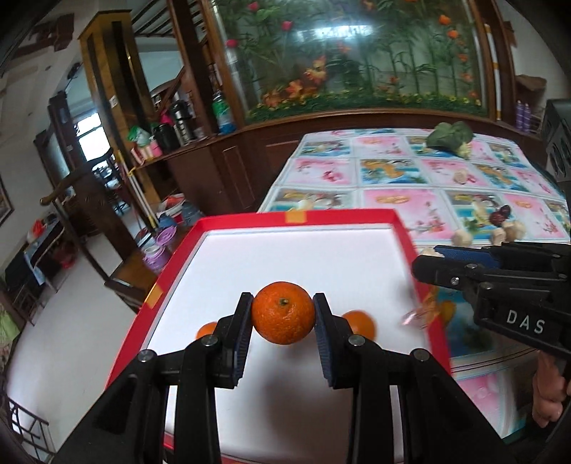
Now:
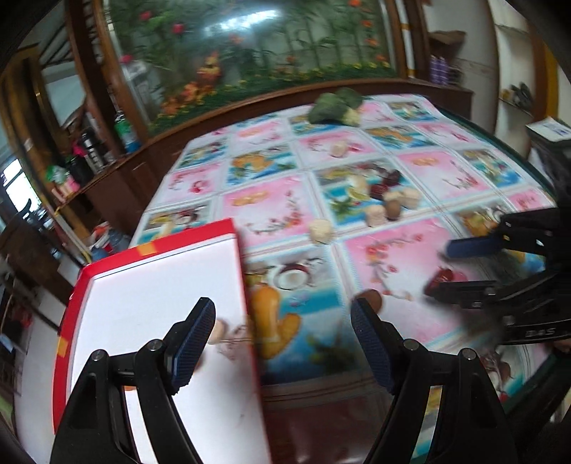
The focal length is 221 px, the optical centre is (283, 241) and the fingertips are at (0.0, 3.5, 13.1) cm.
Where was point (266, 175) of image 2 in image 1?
[402, 182]
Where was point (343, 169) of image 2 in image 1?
[466, 194]
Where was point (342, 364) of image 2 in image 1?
[483, 345]
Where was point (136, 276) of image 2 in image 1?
[270, 241]
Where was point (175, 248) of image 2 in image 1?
[327, 224]
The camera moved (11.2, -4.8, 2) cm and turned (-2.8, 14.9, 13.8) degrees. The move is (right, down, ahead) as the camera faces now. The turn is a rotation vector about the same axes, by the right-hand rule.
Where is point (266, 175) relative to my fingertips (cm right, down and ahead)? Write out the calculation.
Same point in image 1: (402, 182)
Lens distortion: too large to triangulate
Depth: about 35.2 cm
Right of the camera: about -2.8 cm
Down from the camera: about -11.0 cm
From the fingertips = (right, down, depth) - fingertips = (-2.8, -11.0, 35.2) - (0.0, 3.5, 13.1) = (-2.8, -14.5, 22.1) cm
Between the fingers? no
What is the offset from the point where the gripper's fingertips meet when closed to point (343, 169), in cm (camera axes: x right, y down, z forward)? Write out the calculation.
Same point in image 1: (466, 194)
Lens distortion: too large to triangulate
Depth: about 31.6 cm
Right of the camera: about 9.1 cm
Down from the camera: about -11.1 cm
From the fingertips = (right, down, depth) - fingertips = (9.1, -11.1, 31.6) - (0.0, 3.5, 13.1) = (9.1, -14.6, 18.5) cm
Between the fingers? no
